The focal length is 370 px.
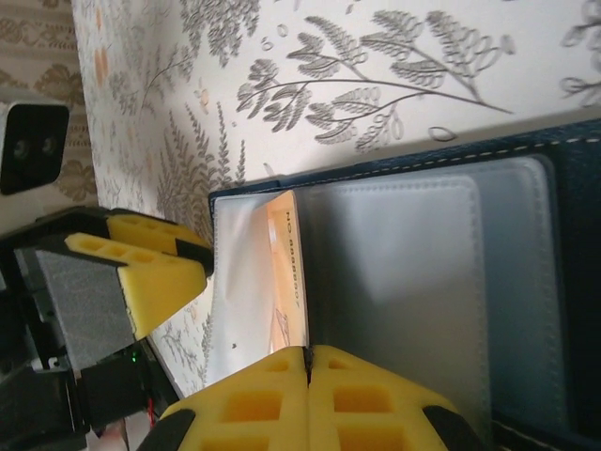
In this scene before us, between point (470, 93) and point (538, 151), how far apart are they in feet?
0.06

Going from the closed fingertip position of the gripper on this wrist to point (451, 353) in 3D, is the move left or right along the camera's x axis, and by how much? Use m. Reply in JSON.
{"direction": "right", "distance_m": 0.032}

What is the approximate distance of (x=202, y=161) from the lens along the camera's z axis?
19.5 cm

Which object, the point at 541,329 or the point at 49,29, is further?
the point at 49,29

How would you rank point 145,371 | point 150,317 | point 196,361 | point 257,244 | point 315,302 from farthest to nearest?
1. point 145,371
2. point 196,361
3. point 150,317
4. point 257,244
5. point 315,302

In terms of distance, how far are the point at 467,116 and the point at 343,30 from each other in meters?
0.04

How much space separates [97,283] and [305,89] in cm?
11.7

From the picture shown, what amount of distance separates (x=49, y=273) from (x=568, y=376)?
0.17 m

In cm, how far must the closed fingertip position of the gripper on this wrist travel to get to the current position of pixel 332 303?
2.3

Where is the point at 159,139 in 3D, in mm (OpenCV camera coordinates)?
(-100, -59, 253)

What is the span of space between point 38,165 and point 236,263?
0.365ft

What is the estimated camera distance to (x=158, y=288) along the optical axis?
165mm

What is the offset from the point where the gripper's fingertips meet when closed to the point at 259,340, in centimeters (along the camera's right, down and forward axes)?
(-1.9, 1.1, 5.3)

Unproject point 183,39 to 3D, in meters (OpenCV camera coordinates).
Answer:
(-0.063, -0.097, 0.191)

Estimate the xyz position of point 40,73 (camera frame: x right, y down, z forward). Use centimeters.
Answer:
(-38.2, -22.0, 52.7)

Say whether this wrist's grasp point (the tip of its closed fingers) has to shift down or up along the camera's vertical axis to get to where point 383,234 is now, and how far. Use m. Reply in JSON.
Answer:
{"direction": "up", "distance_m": 0.033}

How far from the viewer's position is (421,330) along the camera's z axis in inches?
3.39

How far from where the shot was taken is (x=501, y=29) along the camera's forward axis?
0.220 feet

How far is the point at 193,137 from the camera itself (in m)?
0.20

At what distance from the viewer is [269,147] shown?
13.9 cm

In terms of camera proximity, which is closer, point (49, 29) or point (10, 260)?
point (10, 260)

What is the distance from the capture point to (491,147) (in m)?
0.07

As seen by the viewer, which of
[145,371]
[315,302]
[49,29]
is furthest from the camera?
[49,29]

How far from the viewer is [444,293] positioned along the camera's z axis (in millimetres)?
81

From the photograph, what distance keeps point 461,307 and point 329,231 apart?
45mm

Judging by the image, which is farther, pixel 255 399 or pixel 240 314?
pixel 240 314

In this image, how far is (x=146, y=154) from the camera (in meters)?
0.29
